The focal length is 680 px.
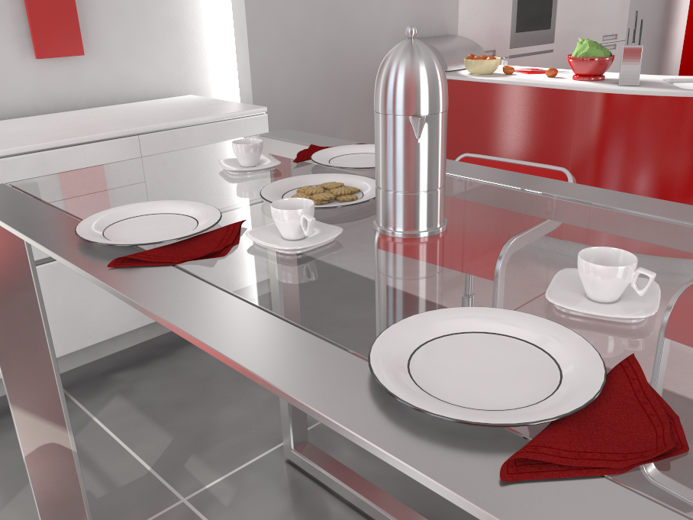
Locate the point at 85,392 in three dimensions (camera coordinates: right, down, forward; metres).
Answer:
(-0.95, 0.49, 2.48)

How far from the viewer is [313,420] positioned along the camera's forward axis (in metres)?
2.27

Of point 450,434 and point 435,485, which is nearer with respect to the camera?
point 435,485

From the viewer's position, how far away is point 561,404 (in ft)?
1.82

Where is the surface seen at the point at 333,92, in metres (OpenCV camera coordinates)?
(-0.07, -0.93, 3.78)

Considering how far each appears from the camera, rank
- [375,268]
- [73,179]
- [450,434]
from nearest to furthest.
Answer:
[450,434], [375,268], [73,179]

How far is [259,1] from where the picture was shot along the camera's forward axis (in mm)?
3304

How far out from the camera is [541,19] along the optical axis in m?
4.99

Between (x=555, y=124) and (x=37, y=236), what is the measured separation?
287 cm

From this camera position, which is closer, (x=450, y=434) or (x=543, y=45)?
(x=450, y=434)

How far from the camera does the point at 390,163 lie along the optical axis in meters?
0.95

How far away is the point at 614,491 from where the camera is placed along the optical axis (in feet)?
1.56

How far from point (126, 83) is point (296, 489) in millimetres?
2105

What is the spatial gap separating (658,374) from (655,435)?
0.11m

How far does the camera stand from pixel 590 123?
3.25m

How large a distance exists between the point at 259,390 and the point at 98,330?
2.28 ft

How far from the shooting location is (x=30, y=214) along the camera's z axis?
3.73 ft

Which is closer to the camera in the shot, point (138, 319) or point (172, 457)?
point (172, 457)

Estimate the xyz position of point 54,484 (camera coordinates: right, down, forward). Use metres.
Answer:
(-0.67, 0.51, 1.54)

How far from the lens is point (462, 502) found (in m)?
0.48

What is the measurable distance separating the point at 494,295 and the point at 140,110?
2.47 meters

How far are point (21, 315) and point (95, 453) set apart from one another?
2.99 feet

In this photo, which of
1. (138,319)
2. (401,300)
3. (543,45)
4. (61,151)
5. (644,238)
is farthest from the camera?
(543,45)
